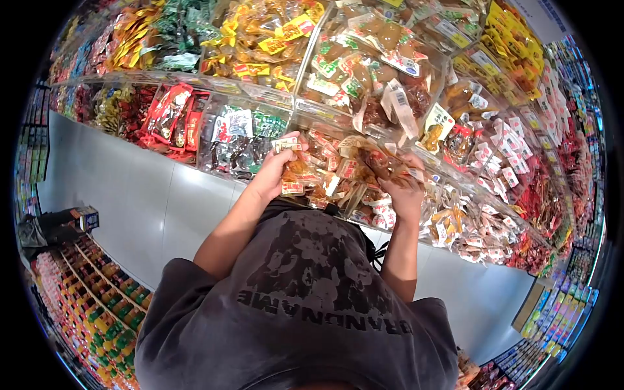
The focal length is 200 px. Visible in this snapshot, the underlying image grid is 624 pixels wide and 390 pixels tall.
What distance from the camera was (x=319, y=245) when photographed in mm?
351

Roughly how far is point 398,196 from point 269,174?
0.25 meters

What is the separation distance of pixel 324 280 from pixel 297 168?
238mm

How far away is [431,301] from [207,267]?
44.6cm

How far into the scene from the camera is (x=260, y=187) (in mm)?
393

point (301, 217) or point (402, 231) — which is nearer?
point (402, 231)

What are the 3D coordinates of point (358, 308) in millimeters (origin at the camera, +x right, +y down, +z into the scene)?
(55, 146, 222)

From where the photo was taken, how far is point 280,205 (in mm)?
553

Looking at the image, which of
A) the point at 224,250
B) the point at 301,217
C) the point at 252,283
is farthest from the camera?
the point at 301,217

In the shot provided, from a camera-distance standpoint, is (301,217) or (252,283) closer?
(252,283)

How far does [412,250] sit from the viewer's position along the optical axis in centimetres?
37.0

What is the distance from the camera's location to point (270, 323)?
172 mm

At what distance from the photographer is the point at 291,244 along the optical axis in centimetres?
33.1

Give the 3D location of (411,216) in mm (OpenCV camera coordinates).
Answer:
(187, 41, 358)

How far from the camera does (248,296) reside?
0.20 metres

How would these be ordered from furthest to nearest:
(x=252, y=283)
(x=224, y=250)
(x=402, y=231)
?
1. (x=402, y=231)
2. (x=224, y=250)
3. (x=252, y=283)

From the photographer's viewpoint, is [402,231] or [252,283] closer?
[252,283]

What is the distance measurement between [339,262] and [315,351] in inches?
6.41

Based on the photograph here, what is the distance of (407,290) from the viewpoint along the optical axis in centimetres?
37.2

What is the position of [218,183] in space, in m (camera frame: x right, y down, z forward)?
(-1.200, -0.150, 2.236)

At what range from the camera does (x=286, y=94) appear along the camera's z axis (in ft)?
1.23

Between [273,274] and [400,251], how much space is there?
0.26m

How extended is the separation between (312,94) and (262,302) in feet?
1.28
